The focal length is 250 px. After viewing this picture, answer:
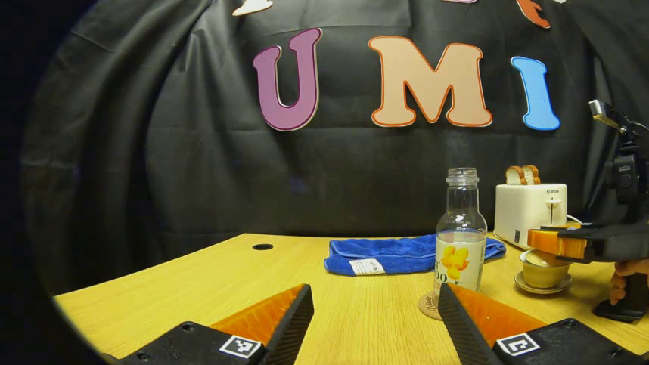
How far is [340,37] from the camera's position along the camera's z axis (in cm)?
60.1

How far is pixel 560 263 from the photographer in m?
0.18

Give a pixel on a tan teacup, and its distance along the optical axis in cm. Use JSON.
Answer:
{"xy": [546, 275], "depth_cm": 19.4}

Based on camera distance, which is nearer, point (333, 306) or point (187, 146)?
point (333, 306)

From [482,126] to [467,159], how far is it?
12.2cm

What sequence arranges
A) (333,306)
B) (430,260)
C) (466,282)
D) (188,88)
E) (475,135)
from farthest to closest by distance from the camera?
(188,88)
(475,135)
(430,260)
(333,306)
(466,282)

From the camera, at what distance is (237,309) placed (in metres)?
0.28

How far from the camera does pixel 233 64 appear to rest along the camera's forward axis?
0.67 meters

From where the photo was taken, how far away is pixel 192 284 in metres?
0.35

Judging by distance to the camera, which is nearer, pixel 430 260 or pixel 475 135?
pixel 430 260

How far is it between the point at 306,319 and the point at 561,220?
52.8cm

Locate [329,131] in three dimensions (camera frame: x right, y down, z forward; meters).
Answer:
(0.010, -0.150, 0.620)

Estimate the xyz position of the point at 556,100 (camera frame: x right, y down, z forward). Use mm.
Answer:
(735, -322, 471)

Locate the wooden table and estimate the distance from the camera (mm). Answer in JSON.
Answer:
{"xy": [360, 360], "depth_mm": 171}

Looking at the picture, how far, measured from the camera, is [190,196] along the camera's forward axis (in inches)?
27.51

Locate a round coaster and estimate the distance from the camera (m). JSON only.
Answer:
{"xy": [427, 307], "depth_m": 0.244}

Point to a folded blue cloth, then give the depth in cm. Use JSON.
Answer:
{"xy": [393, 255], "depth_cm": 41.9}

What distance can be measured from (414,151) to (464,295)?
0.53 meters

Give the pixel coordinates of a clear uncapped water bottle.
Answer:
[461, 239]

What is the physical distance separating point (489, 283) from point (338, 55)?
709 mm

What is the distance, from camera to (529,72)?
48.6cm

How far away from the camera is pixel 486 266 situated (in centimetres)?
33.9
